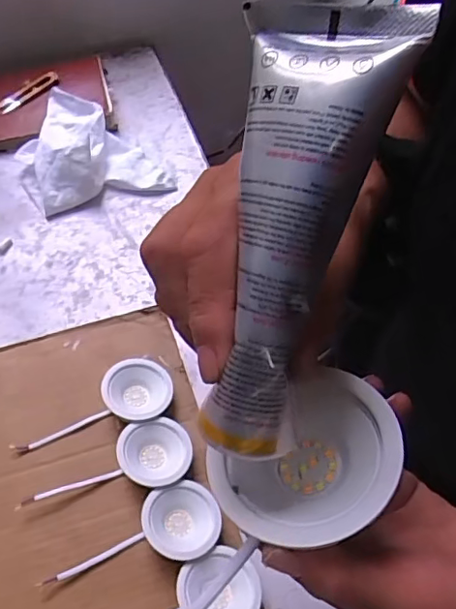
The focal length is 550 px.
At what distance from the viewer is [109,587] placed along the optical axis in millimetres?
485

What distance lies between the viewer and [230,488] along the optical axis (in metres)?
0.200

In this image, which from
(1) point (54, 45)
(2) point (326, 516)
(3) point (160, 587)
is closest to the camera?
(2) point (326, 516)

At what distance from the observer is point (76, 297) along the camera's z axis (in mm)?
657

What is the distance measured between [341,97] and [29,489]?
49.8 centimetres

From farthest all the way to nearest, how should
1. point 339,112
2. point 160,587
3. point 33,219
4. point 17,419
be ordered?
point 33,219 → point 17,419 → point 160,587 → point 339,112

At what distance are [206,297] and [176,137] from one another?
2.214ft

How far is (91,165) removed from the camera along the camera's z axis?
70.3 cm

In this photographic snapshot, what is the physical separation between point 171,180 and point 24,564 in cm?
49.2

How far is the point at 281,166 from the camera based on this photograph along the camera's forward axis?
160mm

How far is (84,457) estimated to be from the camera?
547 millimetres

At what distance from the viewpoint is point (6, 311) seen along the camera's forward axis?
0.640m

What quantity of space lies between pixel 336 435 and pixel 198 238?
3.85 inches

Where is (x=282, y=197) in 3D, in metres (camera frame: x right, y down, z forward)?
(0.016, -0.031, 0.159)

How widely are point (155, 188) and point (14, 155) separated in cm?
20.4

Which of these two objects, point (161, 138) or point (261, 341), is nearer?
point (261, 341)

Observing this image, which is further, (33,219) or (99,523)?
(33,219)

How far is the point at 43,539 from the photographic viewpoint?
19.84 inches

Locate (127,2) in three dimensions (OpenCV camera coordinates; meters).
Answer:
(-0.159, -0.474, 0.869)

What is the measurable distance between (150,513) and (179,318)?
0.356m

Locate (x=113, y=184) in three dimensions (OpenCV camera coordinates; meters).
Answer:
(-0.154, -0.162, 0.738)

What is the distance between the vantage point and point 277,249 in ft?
0.523
